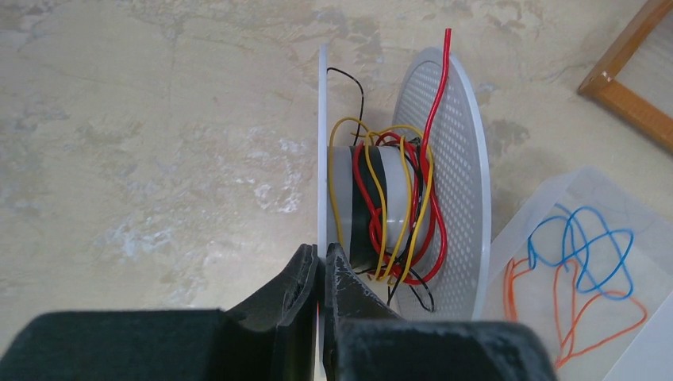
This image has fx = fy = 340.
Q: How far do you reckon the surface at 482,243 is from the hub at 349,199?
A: The distance is about 7.3 centimeters.
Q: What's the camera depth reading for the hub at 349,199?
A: About 18.3 centimeters from the camera.
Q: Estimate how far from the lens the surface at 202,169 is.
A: The surface at 202,169 sits about 34.4 centimeters away.
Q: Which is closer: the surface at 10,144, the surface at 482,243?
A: The nearer one is the surface at 482,243.
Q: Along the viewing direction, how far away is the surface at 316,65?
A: That's 35.5 centimeters.
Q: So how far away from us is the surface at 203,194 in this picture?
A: Approximately 34.0 centimeters.
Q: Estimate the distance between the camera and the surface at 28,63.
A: It's roughly 37.1 centimeters from the lens.
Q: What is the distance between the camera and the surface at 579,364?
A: Close to 29.7 centimeters.
